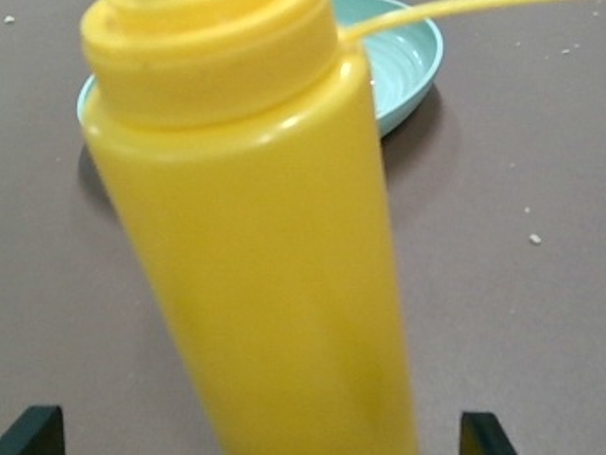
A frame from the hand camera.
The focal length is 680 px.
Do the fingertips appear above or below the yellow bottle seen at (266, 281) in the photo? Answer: below
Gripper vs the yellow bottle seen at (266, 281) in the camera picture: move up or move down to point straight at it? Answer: up
